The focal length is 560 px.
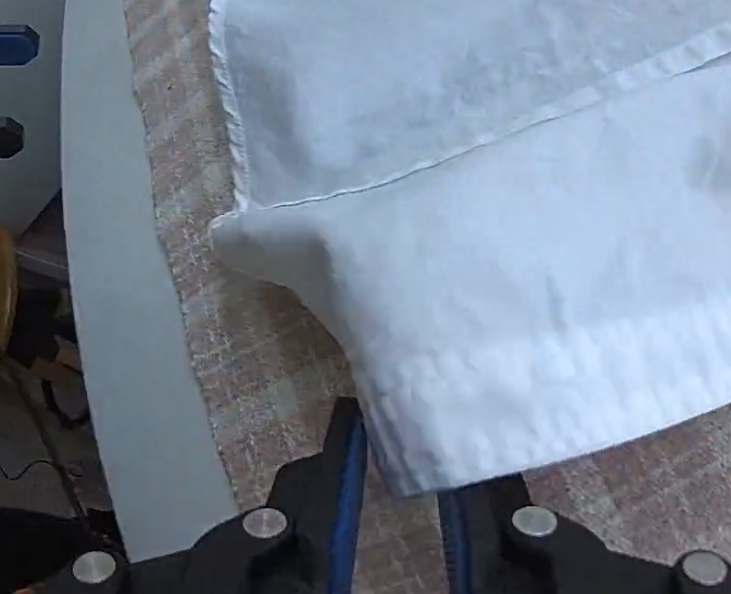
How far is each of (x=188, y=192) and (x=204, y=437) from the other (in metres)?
0.114

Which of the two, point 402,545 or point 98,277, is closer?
point 402,545

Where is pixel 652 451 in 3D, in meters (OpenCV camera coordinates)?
(0.080, 0.044, 0.139)

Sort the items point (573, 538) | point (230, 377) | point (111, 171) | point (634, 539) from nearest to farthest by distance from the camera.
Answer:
point (573, 538), point (634, 539), point (230, 377), point (111, 171)

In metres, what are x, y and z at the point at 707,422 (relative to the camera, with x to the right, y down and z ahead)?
(0.094, 0.036, 0.133)

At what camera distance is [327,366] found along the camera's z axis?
0.197 meters

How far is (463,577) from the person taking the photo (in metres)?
0.074

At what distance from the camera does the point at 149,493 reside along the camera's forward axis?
229 millimetres

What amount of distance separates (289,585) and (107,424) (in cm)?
21.8

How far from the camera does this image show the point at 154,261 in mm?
259

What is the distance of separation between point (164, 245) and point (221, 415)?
0.090m

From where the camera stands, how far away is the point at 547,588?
6.6cm

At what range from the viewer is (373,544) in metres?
0.174

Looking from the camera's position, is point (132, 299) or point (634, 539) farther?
point (132, 299)

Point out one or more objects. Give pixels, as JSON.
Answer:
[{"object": "shirt", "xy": [625, 160]}]

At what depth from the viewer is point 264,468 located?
0.201m

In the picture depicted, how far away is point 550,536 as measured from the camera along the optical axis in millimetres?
74
